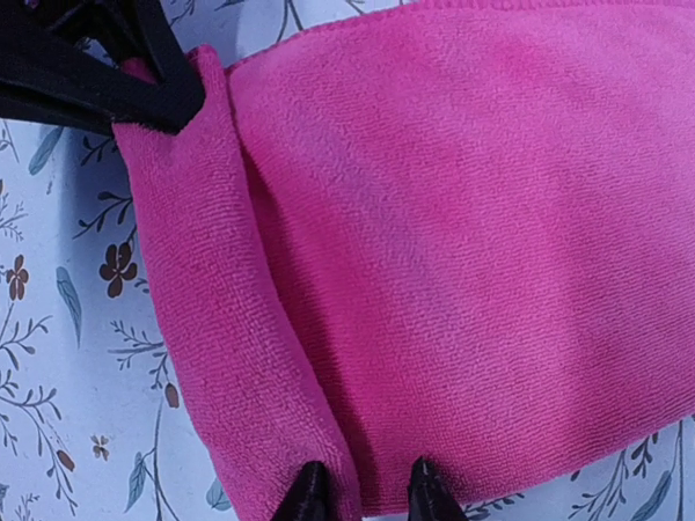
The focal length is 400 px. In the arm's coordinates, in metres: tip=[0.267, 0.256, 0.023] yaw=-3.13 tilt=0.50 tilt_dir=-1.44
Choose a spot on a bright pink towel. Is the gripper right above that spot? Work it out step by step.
Bright pink towel: pixel (436, 225)
Where the gripper would land: (367, 476)
Error right in the picture: about 0.019 m
Error up in the picture: about 0.066 m
Picture right, in the arm's axes = (cos(yaw), sin(yaw)) = (cos(-3.13), sin(-3.13)) = (-1.000, -0.012)
Picture up, in the arm's axes = (-sin(yaw), cos(yaw)) = (0.012, -1.000)
Move = error right * picture right + error up * picture up = 0.019 * (-1.000, -0.012) + 0.066 * (0.012, -1.000) = (-0.018, -0.066) m
Goal = tip + move = (0.267, 0.256) + (-0.018, -0.066) = (0.249, 0.190) m
Distance to move = sqrt((-0.018)^2 + (-0.066)^2) = 0.068 m
Lined up (within 0.02 m)? 0.068 >= 0.02, so no
